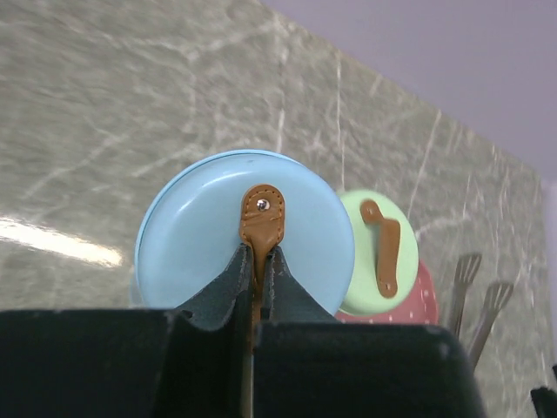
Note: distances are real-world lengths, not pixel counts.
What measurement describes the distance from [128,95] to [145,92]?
20 mm

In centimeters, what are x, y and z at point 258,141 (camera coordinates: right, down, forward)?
(-2.5, -9.4, 45.9)

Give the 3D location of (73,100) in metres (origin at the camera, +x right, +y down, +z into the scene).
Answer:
(-0.222, -0.121, 0.368)

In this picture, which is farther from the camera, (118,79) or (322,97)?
(322,97)

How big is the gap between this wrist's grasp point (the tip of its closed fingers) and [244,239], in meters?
0.013

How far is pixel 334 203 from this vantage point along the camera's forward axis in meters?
0.167

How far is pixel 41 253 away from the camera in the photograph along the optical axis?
0.322 meters

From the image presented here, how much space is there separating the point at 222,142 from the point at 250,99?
0.267 ft

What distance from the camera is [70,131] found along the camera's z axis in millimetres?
359

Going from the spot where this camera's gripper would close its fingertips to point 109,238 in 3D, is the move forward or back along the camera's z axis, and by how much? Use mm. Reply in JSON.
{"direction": "forward", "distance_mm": 202}

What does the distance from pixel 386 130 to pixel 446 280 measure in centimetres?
26.8

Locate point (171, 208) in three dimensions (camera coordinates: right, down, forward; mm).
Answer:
(-45, -1, 146)

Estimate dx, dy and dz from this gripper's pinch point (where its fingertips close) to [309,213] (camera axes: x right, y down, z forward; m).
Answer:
(0.021, -0.016, 0.012)

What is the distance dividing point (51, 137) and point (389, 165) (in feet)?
1.536

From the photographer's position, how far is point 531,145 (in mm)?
703

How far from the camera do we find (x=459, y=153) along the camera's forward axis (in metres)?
0.655

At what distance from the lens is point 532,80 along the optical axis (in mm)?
563

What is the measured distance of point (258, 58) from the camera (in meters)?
0.493

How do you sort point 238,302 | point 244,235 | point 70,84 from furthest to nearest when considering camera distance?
point 70,84, point 244,235, point 238,302

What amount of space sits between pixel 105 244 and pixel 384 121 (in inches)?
18.38

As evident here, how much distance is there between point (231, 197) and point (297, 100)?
39.2cm

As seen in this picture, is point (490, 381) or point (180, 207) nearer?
point (180, 207)

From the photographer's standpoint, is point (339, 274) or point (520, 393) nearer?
point (339, 274)

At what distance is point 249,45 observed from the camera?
49.1cm

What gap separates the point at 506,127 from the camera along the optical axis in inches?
26.42

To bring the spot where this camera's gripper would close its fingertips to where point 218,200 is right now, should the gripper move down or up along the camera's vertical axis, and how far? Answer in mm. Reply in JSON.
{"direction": "up", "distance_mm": 22}

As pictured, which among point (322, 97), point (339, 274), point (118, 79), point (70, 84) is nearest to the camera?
point (339, 274)
